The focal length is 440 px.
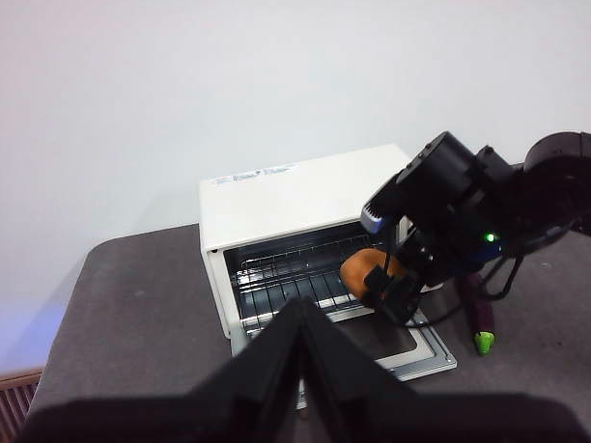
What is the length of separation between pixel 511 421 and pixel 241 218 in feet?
1.919

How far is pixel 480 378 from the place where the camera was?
1.963ft

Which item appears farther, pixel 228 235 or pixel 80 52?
pixel 80 52

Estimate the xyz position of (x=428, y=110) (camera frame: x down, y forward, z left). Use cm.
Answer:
(-24.7, 97.6, -29.5)

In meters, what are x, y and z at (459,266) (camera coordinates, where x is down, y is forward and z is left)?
(0.045, 0.438, -0.164)

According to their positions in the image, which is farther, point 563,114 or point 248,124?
point 563,114

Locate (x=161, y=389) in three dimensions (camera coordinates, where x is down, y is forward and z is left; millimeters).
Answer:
(246, 646, 196)

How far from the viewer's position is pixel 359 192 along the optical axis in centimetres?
64.9

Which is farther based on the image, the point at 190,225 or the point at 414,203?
the point at 190,225

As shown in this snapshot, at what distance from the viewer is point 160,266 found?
900 mm

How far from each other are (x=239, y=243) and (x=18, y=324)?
821mm

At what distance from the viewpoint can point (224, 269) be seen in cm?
61.2

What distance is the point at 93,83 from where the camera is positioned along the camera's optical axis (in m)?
0.830

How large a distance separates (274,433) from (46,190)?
0.993 meters

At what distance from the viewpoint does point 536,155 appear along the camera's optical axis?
36.3 cm

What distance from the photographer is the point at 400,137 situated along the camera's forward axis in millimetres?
1003

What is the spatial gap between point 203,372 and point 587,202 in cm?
54.6

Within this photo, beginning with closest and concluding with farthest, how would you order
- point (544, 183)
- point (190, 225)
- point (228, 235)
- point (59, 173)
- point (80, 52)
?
point (544, 183)
point (228, 235)
point (80, 52)
point (59, 173)
point (190, 225)

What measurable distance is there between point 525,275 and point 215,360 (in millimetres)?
540

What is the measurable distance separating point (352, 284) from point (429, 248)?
0.366 ft

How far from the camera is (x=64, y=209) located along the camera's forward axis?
956mm

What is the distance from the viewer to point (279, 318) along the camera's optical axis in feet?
0.369

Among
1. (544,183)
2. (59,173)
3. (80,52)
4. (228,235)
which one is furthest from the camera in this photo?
(59,173)
